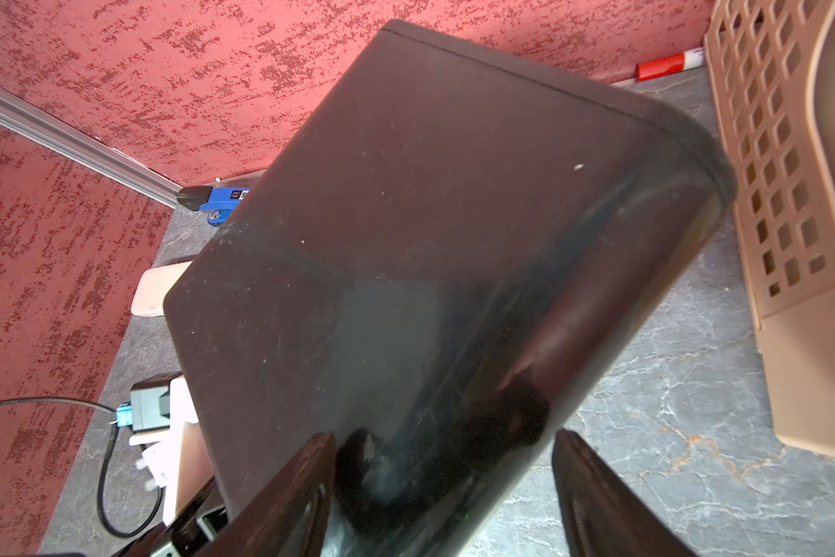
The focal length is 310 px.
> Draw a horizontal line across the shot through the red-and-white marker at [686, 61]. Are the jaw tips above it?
No
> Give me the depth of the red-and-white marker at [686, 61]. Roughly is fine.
29 cm
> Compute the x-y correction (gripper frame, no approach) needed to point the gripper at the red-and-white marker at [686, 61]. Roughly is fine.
Right by 23 cm, up by 12 cm
